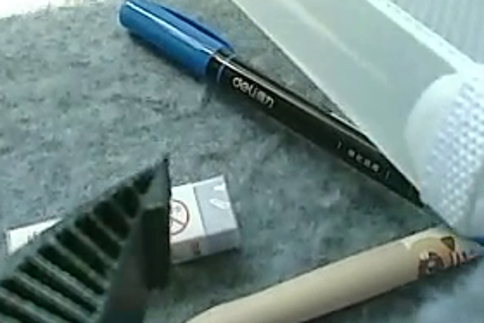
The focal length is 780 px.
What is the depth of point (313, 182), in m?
0.22
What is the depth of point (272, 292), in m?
0.20
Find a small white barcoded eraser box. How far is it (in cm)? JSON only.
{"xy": [203, 218], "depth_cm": 20.1}
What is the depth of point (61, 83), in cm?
25.1
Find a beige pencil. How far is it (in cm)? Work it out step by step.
Position in the image: (337, 285)
Edges: (311, 272), (326, 312)
Span in pixels = √((326 - 311)² + (312 - 272)²) = 43 px
Actual span ≈ 1.0 cm
Depth = focal length × actual span / span in pixels = 780 × 1.0 / 43 = 18.1 cm
